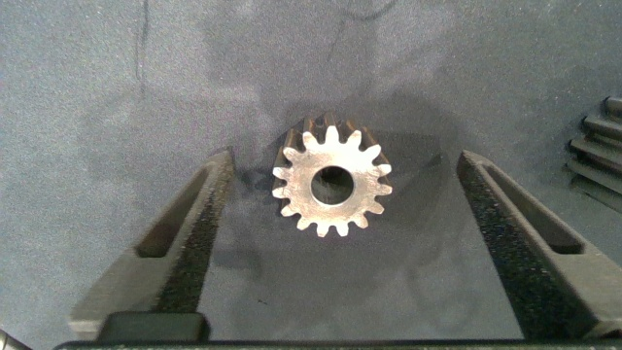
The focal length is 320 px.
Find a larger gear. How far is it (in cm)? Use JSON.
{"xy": [325, 184], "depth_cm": 13.0}
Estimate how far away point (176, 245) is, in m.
0.080
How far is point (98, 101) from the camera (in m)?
0.121
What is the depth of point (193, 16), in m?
0.110
